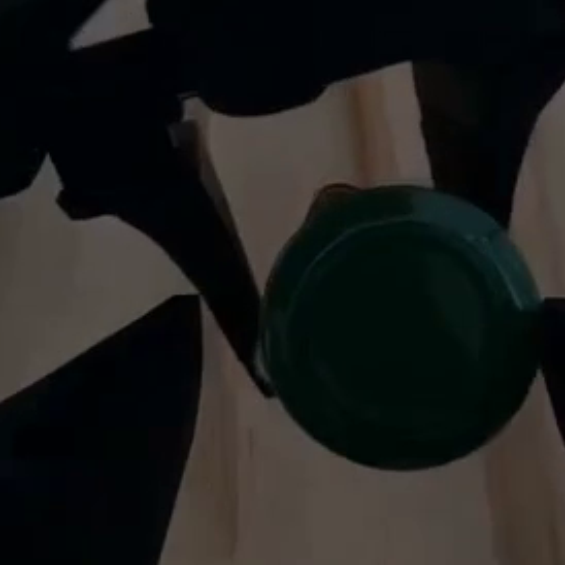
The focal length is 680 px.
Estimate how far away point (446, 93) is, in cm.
16.9
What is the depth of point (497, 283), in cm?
10.4
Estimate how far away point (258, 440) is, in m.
0.300
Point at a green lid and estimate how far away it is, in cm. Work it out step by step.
Pixel: (401, 324)
Opposite edges: (395, 468), (404, 186)
Size in the image = √((404 - 395)² + (468 - 186)²) = 282 px
Physical size ≈ 4.5 cm
Distance from the camera = focal length × physical size / size in the image = 680 × 4.5 / 282 = 10.9 cm
